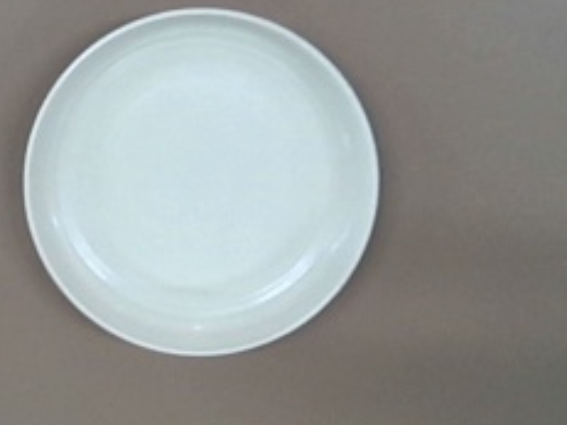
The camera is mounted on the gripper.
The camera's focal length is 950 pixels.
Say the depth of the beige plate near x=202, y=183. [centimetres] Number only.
55.3
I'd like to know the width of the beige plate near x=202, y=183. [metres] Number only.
0.199
